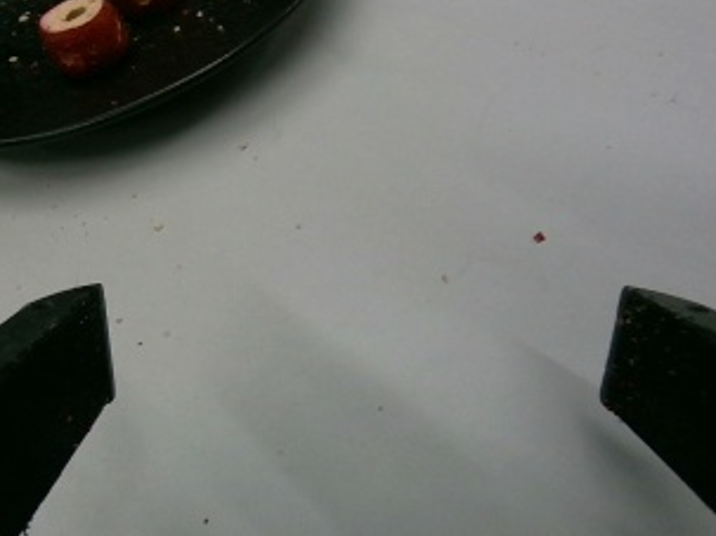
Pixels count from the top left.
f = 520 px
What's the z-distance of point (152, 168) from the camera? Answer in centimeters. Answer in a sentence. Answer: I'd estimate 16.9 centimeters.
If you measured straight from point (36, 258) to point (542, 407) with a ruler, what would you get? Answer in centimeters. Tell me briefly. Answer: ~14.9 centimeters
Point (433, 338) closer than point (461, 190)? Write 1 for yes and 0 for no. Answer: 1
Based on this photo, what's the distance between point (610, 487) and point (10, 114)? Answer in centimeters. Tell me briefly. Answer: approx 20.8 centimeters
